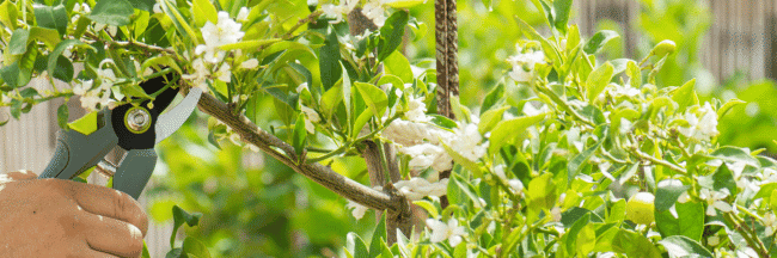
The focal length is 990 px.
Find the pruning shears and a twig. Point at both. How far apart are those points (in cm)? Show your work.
Pruning shears: at (122, 135), depth ≈ 90.8 cm
Twig: at (291, 158), depth ≈ 84.5 cm
Offset in the image plane ≈ 16.2 cm
Depth offset = 90.8 − 84.5 = 6.3 cm
Straight-line distance = √(offset in the image plane² + depth offset²) = √(16.2² + 6.3²) = 17.4 cm
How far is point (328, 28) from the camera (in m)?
0.824
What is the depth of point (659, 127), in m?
0.730
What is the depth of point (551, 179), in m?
0.666
